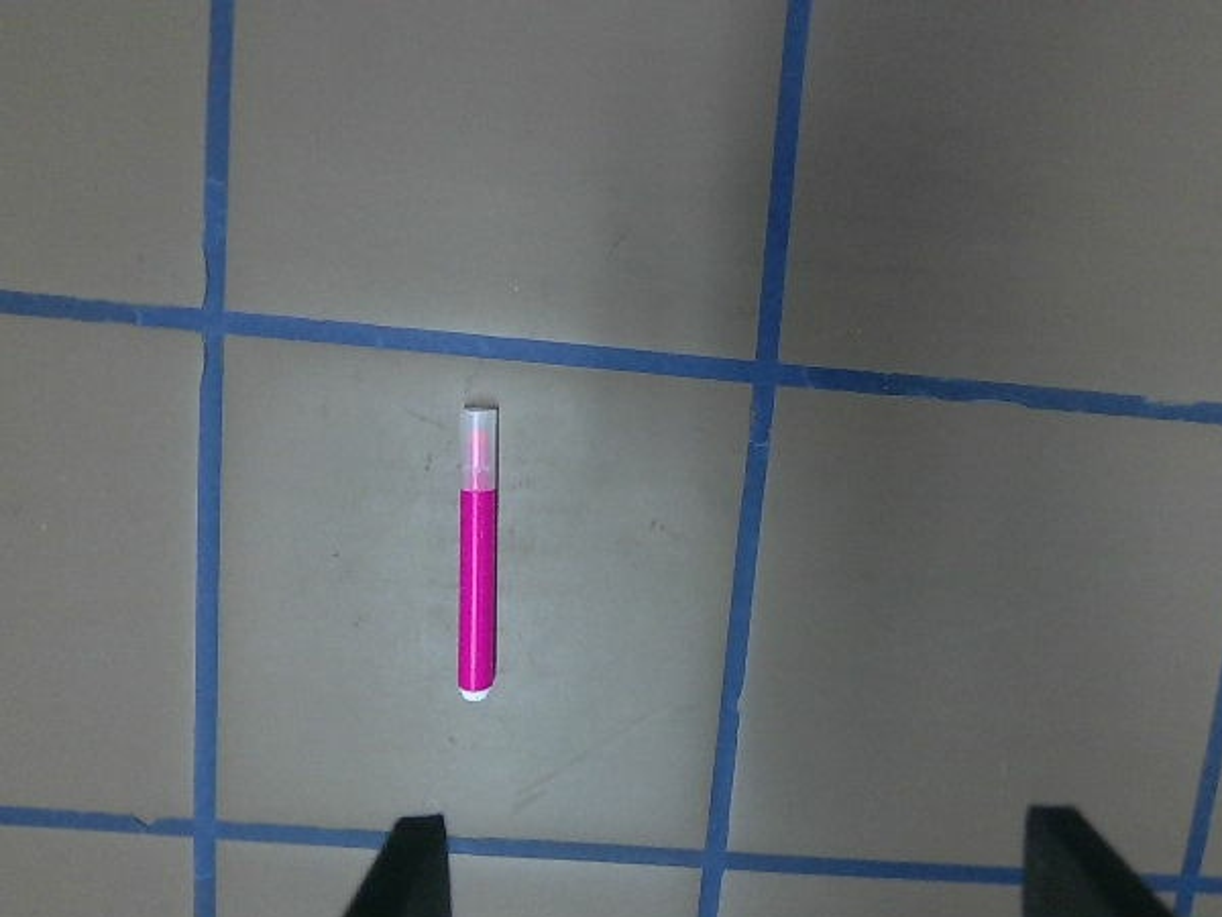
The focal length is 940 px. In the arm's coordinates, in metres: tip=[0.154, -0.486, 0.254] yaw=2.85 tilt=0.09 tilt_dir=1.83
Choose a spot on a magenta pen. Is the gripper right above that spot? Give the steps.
Magenta pen: pixel (477, 622)
Going straight down, the gripper lands at: (657, 516)
Error right in the image ≈ -0.079 m
Error up in the image ≈ -0.043 m
Image right, in the arm's axes = (cos(yaw), sin(yaw)) = (cos(2.85), sin(2.85)) = (-0.958, 0.287)
Image up, in the arm's axes = (-sin(yaw), cos(yaw)) = (-0.287, -0.958)
Move = error right × image right + error up × image up = -0.079 × (-0.958, 0.287) + (-0.043) × (-0.287, -0.958) = (0.088, 0.019) m
Target = tip + move = (0.154, -0.486) + (0.088, 0.019) = (0.242, -0.467) m
Distance to move = √(0.088² + 0.019²) = 0.090 m
Lined up (within 0.02 m)? 0.090 ≥ 0.02, so no
